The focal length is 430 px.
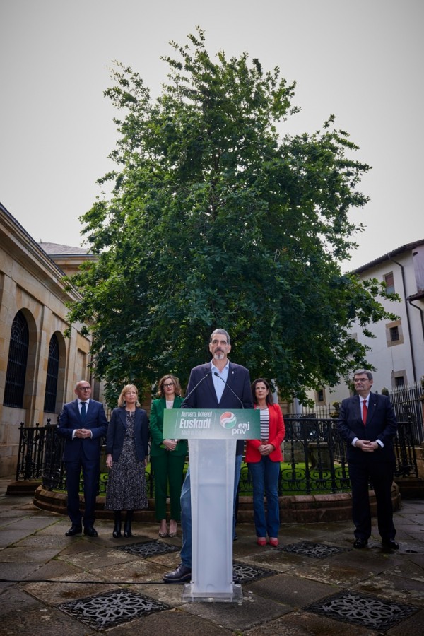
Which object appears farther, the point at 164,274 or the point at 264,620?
the point at 164,274

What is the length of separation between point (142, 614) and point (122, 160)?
13921mm

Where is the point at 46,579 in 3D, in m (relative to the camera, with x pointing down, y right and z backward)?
(2.55, -1.62, -4.24)

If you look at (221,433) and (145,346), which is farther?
(145,346)

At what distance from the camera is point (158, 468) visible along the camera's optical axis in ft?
20.7

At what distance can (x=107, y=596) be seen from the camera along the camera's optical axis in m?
3.78

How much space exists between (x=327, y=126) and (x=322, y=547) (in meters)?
12.2

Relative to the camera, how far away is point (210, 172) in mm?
11719

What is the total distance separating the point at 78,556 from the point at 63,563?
333mm

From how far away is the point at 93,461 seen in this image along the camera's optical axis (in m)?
6.54

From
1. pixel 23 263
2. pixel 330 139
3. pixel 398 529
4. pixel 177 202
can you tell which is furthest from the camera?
pixel 23 263

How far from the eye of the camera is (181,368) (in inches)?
410

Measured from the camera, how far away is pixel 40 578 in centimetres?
427

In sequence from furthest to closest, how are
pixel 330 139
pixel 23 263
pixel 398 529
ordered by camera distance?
pixel 23 263
pixel 330 139
pixel 398 529

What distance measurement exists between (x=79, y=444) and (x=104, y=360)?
4.89m

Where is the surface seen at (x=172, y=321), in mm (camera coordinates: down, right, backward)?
(72, -886, -9797)

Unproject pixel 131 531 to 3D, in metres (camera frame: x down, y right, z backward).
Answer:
(3.05, -1.16, -6.20)

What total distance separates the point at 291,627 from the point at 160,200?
9.07m

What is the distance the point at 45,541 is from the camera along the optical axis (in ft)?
19.1

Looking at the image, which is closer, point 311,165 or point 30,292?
point 311,165

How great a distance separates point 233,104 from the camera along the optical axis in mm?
12039

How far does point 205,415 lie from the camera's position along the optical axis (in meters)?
3.62

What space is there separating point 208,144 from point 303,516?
29.5ft
